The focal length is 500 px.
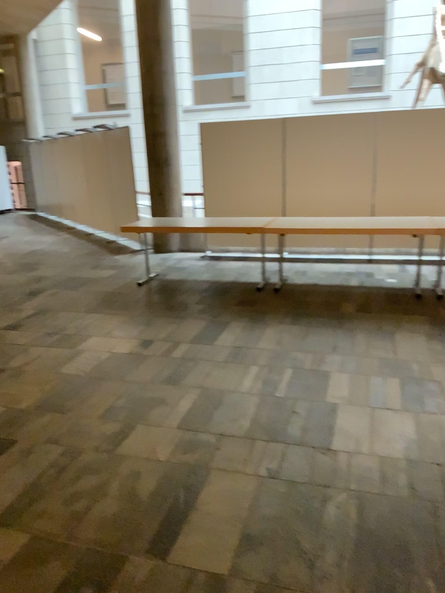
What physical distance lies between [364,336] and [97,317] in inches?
97.7

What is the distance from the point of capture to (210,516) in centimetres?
213

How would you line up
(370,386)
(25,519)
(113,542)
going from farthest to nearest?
(370,386) → (25,519) → (113,542)

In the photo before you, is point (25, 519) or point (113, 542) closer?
point (113, 542)

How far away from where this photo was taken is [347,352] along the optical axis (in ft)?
12.5

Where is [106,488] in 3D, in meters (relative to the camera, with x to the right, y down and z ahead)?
(-0.55, 0.91, 2.34)

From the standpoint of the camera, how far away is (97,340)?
13.9 feet

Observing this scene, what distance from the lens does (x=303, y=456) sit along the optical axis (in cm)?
253

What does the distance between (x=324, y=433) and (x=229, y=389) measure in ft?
2.57

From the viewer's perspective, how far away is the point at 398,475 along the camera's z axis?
237 centimetres

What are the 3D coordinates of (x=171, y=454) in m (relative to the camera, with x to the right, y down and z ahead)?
(-0.27, 0.83, 2.59)

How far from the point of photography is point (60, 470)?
8.14ft

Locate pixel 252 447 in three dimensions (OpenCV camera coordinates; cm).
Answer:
(15, 81, 262)

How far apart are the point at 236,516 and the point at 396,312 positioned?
10.1 ft

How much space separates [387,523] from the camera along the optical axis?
81.1 inches

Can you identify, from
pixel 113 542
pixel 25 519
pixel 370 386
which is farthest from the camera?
pixel 370 386

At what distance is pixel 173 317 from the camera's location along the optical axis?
4770 millimetres

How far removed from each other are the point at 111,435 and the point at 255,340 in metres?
1.68

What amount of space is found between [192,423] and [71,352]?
1552 mm

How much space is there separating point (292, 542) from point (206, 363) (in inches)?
73.1

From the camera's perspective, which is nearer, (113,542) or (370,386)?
(113,542)

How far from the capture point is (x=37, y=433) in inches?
111
